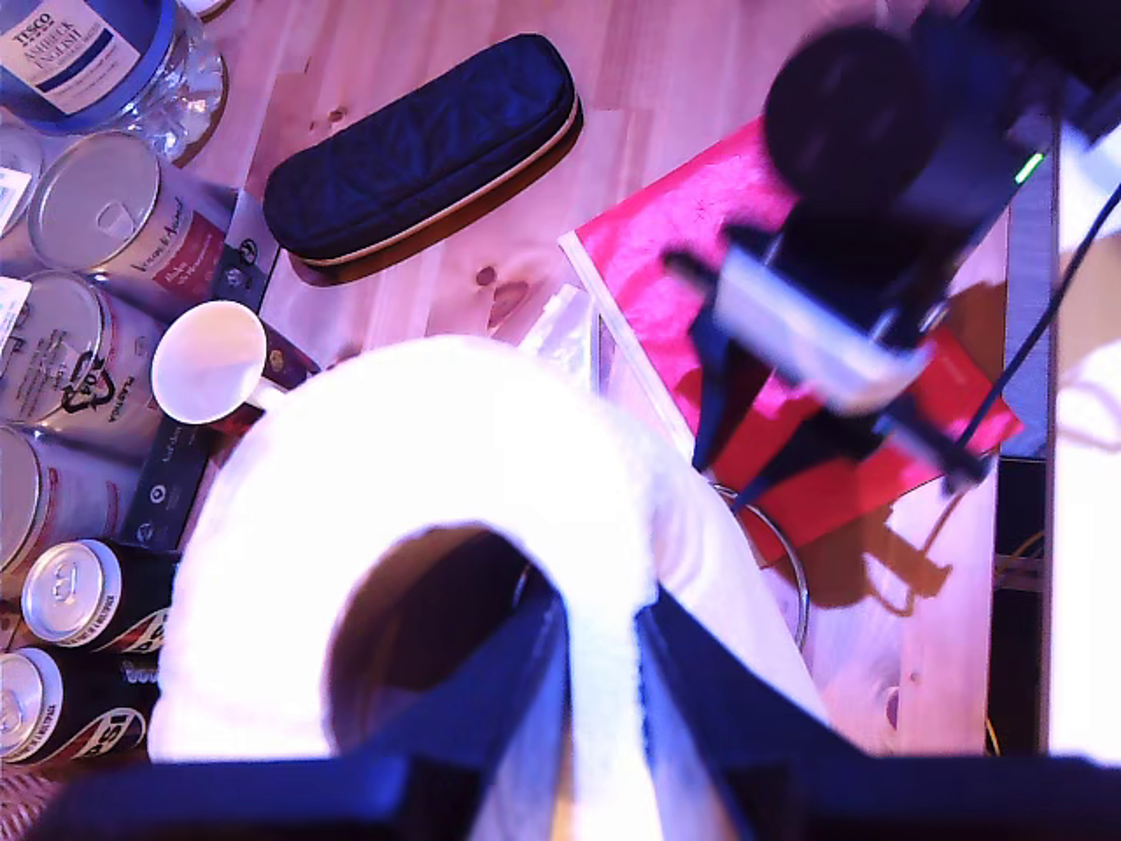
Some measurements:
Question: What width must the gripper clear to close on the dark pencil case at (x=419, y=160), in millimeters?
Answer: 87 millimeters.

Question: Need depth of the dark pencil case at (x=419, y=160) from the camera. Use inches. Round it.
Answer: 21 inches.

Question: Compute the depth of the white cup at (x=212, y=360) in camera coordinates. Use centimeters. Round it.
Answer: 51 centimeters.

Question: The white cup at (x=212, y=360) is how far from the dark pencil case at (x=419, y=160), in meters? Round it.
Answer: 0.19 meters.

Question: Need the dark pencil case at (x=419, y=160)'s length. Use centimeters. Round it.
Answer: 23 centimeters.

